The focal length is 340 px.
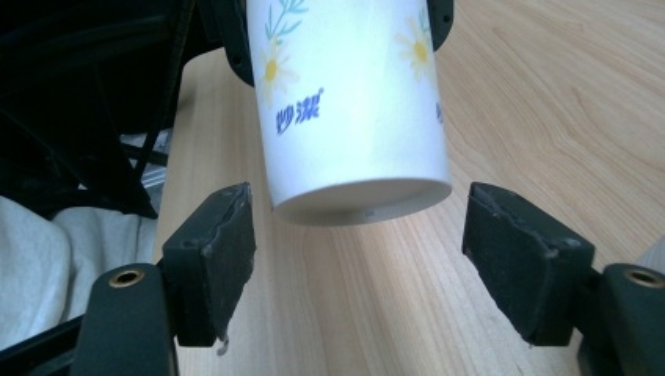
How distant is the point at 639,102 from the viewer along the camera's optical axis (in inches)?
9.63

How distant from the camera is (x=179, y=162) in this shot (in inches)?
12.60

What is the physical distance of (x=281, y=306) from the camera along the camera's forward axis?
0.680 ft

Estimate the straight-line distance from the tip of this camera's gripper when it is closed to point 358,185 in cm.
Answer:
3.0

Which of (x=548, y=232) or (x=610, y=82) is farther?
(x=610, y=82)

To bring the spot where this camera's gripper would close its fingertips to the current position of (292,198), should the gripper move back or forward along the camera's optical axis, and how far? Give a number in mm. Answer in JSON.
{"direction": "back", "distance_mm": 25}

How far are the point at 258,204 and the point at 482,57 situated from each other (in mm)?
248

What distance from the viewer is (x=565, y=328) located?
67 millimetres

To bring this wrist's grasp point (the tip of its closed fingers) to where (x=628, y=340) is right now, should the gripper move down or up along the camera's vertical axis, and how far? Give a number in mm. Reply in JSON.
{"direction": "down", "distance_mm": 16}

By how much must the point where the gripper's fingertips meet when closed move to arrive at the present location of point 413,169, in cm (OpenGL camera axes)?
(1.1, 1.1, 2.8)

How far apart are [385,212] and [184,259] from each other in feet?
0.199

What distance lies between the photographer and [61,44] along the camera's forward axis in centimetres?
28.0

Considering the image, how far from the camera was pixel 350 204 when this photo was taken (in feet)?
0.315

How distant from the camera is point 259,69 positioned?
0.318 ft

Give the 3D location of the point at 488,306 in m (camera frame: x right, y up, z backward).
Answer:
(0.083, -0.063, -0.181)

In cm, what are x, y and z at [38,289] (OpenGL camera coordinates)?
(-20.0, -6.9, -23.0)

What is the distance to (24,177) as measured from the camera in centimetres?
31.0

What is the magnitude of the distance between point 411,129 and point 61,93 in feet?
1.275

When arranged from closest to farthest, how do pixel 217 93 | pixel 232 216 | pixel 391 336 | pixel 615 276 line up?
1. pixel 615 276
2. pixel 232 216
3. pixel 391 336
4. pixel 217 93

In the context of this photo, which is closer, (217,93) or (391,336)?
(391,336)

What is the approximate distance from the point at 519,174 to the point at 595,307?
0.618 feet

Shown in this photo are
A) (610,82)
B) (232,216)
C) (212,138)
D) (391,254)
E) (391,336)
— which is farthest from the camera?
(212,138)

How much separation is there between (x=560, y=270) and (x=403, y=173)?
3.7 centimetres

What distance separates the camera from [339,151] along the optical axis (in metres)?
0.082

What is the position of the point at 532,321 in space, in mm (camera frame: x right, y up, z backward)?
(41, -27, -69)

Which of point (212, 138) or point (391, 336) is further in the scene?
point (212, 138)

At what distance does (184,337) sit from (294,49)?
7.2 centimetres
